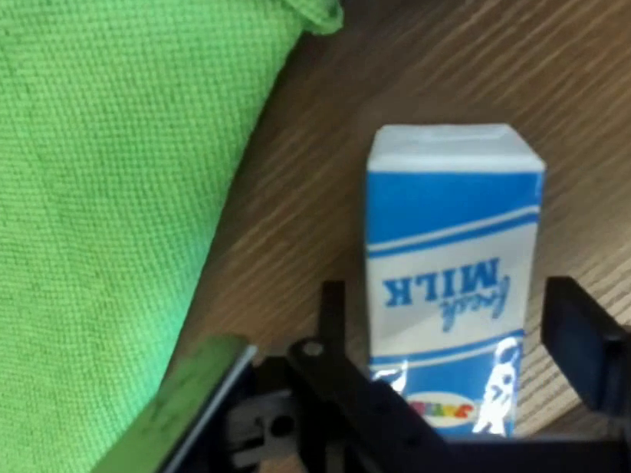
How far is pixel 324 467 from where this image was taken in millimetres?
108

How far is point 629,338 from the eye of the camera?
120 millimetres

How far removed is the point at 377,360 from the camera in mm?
151

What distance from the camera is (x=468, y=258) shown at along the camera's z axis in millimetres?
140

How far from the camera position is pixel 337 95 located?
0.161 metres

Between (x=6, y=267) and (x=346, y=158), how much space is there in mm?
108

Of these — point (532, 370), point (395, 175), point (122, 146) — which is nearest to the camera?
point (395, 175)

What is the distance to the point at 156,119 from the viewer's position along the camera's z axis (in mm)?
155

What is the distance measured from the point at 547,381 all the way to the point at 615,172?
77 millimetres

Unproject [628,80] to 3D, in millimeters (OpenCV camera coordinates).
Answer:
(89, -45, 156)

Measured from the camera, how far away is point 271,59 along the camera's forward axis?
146mm

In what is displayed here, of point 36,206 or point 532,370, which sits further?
point 532,370

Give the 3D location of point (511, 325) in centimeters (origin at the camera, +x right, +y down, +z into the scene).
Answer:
(5.2, 2.4, 14.6)

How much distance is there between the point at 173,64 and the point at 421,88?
67 millimetres

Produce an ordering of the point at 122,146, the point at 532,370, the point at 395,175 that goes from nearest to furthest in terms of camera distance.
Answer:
the point at 395,175 < the point at 122,146 < the point at 532,370

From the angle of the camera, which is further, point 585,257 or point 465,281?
point 585,257

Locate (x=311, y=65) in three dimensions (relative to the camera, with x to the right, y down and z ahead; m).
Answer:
(-0.001, -0.047, 0.158)

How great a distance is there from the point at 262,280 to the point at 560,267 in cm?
9.7

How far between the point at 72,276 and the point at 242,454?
9.0cm

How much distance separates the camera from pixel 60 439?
19.4 cm

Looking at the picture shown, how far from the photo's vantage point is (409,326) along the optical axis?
0.147 m

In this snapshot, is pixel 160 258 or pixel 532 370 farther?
pixel 532 370

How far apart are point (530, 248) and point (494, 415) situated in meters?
0.051
